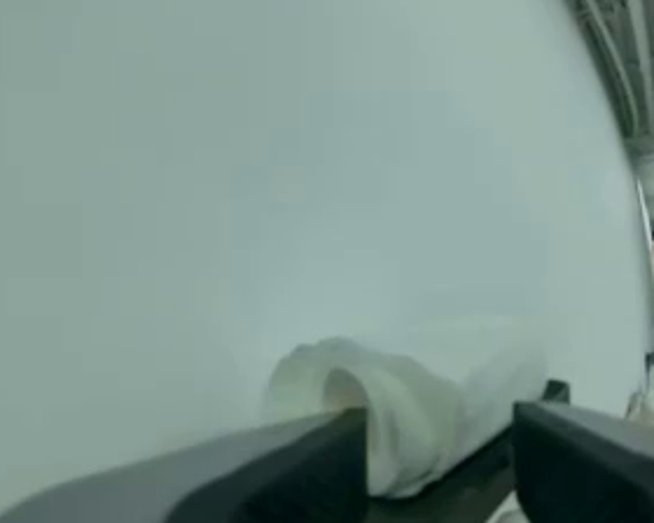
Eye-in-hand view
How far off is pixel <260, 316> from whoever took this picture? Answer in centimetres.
about 15.2 cm

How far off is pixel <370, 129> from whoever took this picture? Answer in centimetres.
about 21.1 cm

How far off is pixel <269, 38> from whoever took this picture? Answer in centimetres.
about 16.6 cm

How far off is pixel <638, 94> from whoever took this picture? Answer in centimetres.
about 191.5 cm

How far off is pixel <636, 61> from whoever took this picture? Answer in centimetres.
about 159.4 cm

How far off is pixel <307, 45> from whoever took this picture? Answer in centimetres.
about 18.2 cm

